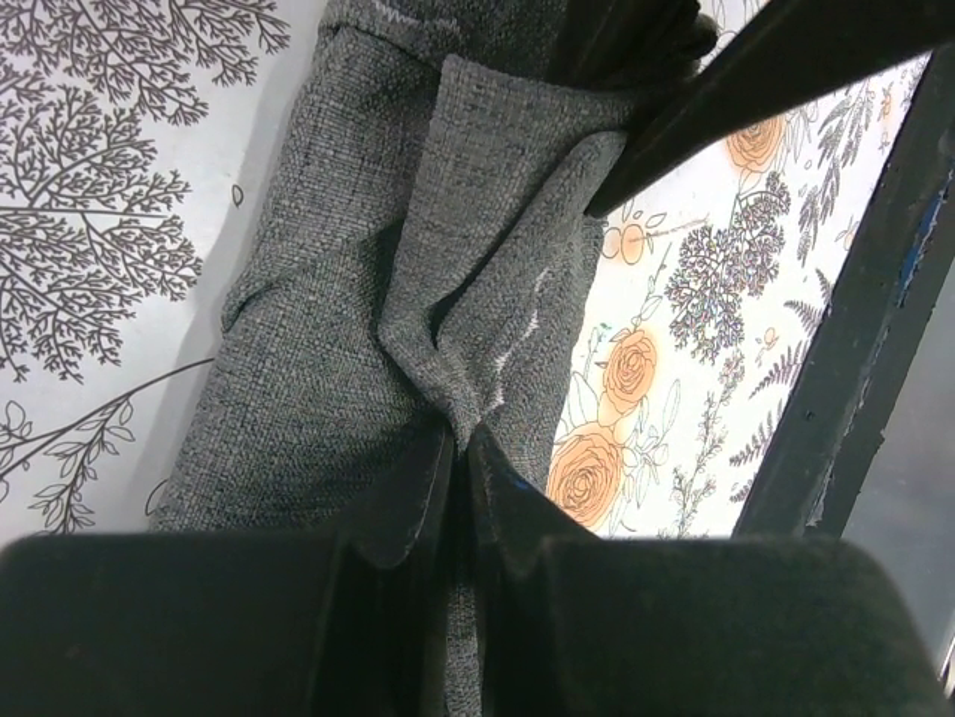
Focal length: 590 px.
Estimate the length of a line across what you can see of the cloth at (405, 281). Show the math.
Physical size: about 8.2 cm
Opposite edges: (259, 231), (575, 339)
Apparent size = sqrt((575 - 259)^2 + (339 - 231)^2) = 334 px
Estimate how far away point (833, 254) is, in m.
0.27
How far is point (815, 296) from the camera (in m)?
0.27
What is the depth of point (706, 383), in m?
0.23
